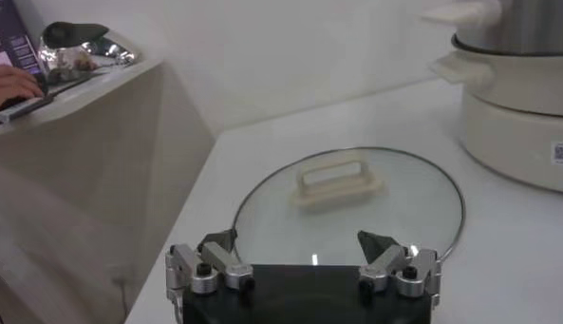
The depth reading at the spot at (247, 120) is 74.0 cm.
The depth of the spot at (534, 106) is 29.0 cm.
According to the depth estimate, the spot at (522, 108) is 30.2 cm from the camera.
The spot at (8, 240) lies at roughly 92.2 cm from the camera.
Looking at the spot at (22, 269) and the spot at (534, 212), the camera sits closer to the spot at (534, 212).
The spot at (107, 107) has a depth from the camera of 74.0 cm.
